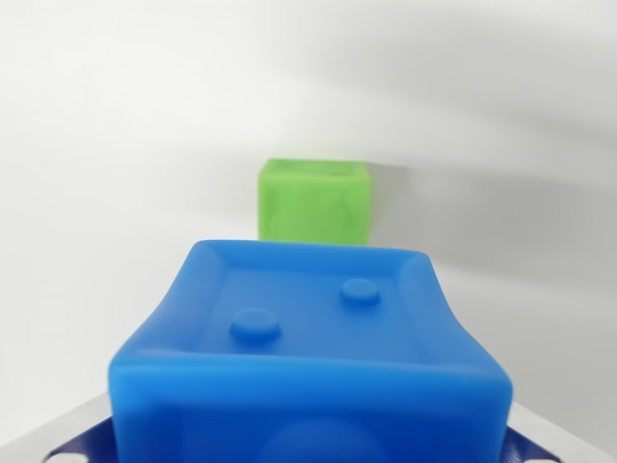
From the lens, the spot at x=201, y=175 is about 28cm away.
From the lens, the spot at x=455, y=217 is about 29cm away.
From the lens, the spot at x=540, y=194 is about 28cm away.
